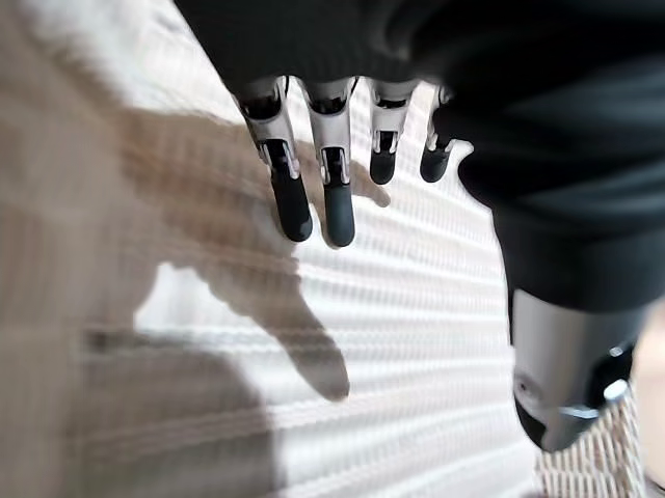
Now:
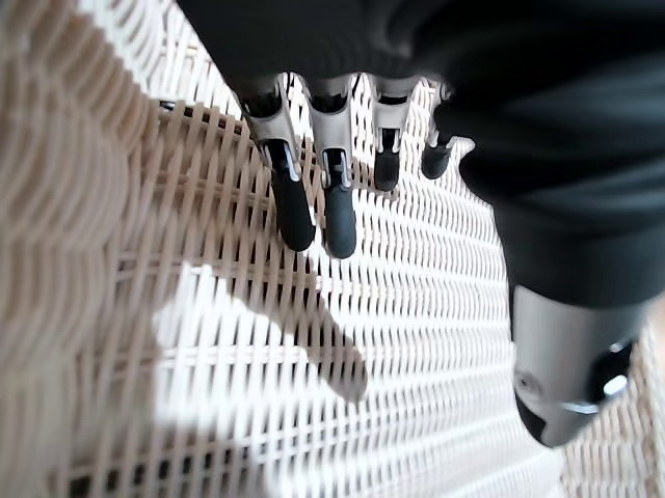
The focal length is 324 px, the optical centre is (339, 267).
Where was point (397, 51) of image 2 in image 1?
on the gripper
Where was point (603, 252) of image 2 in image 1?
on the gripper
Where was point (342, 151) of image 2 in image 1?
on the gripper
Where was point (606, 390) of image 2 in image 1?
on the gripper
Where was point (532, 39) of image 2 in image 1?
on the gripper
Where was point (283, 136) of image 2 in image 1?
on the gripper
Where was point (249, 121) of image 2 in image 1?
on the gripper
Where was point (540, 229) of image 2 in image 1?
on the gripper
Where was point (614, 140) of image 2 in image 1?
on the gripper
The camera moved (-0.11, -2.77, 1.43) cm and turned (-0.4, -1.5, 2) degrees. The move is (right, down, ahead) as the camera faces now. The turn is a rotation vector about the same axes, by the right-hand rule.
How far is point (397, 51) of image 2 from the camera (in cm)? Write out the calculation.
In image 1: it moves with the camera, so can't triangulate
Depth by eye ≈ 5.5 cm
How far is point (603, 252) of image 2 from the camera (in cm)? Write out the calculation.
In image 1: it moves with the camera, so can't triangulate
Depth by eye ≈ 5.2 cm
